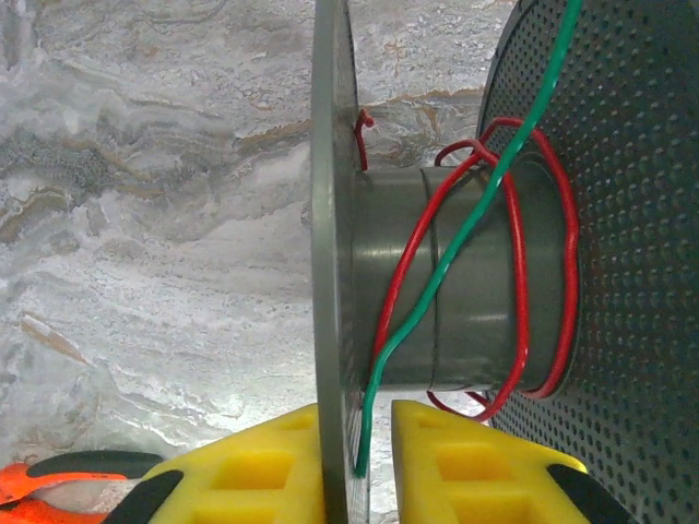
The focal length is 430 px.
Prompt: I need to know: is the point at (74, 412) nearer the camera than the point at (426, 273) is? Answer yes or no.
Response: no

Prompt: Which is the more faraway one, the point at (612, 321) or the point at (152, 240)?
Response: The point at (152, 240) lies farther out.

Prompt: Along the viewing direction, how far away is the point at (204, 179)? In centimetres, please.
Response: Close to 26.3 cm.

